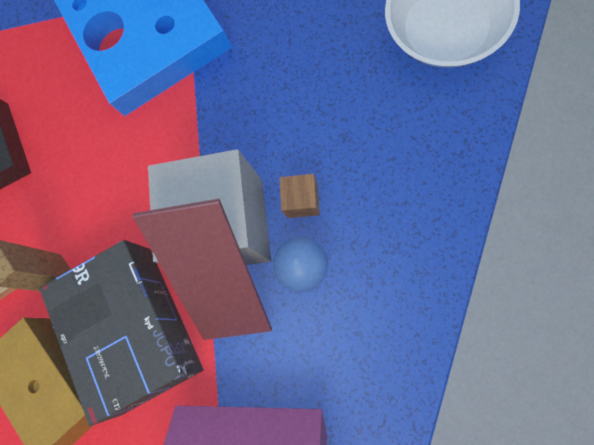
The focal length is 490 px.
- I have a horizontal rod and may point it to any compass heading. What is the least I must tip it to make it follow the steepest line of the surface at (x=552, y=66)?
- 0 degrees
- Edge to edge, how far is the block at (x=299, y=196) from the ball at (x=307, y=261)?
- 21 mm
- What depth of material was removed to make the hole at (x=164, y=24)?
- 19 mm
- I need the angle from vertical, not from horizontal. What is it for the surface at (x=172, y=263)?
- 35 degrees
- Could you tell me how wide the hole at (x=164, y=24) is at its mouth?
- 19 mm
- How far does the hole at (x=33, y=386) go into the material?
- 6 mm
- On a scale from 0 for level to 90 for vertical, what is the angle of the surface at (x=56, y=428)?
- 0 degrees
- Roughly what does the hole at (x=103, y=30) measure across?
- 41 mm
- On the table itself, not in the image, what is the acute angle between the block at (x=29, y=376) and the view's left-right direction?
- 49 degrees
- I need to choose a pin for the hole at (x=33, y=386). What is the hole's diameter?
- 10 mm
